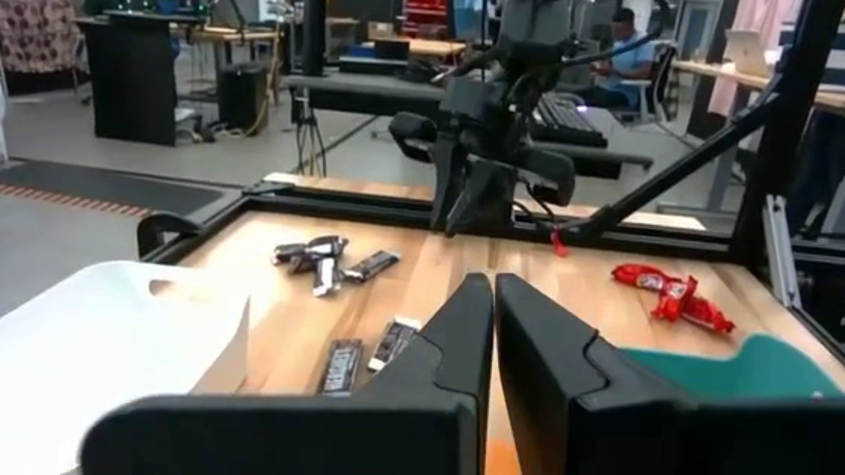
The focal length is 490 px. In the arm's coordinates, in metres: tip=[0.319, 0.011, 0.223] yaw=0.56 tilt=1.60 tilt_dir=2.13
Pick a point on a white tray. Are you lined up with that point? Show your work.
White tray: at (101, 346)
Spot straight below the gripper: below the picture
Error right in the picture ≈ -0.280 m
Error up in the picture ≈ 0.246 m
Picture right, in the arm's axes = (cos(yaw), sin(yaw)) = (cos(0.56), sin(0.56)) = (0.847, 0.531)
Picture up, in the arm's axes = (-sin(yaw), cos(yaw)) = (-0.531, 0.847)
Move = error right × picture right + error up × picture up = -0.280 × (0.847, 0.531) + 0.246 × (-0.531, 0.847) = (-0.368, 0.060) m
New position = tip + move = (0.319, 0.011) + (-0.368, 0.060) = (-0.049, 0.071) m
Length of the move = √((-0.368)² + 0.060²) = 0.373 m
Lined up (within 0.02 m)? 0.373 ≥ 0.02, so no
